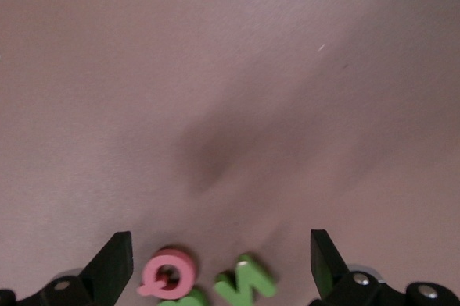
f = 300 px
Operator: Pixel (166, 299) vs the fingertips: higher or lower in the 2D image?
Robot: lower
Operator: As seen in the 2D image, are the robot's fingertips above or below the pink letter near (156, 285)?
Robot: above
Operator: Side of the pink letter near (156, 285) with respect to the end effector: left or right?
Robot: left
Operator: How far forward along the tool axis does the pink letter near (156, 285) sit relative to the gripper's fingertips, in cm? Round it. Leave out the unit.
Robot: 3
